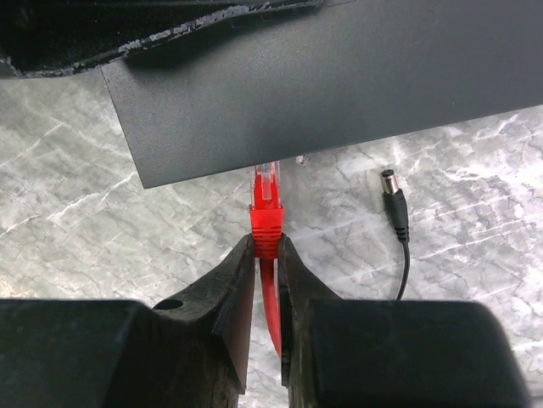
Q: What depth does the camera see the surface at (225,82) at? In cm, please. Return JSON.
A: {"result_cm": 10.8}
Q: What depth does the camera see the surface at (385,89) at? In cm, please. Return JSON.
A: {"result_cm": 11.0}
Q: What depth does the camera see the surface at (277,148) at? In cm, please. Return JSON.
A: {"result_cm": 11.7}
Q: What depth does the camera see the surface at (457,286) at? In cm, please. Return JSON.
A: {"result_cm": 16.9}
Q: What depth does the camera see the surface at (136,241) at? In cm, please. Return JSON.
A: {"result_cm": 15.4}
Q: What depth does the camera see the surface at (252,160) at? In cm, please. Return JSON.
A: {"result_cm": 11.8}
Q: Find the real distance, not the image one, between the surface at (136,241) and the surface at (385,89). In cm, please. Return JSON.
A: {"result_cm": 12.4}
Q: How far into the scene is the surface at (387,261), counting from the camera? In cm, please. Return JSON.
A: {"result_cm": 16.2}
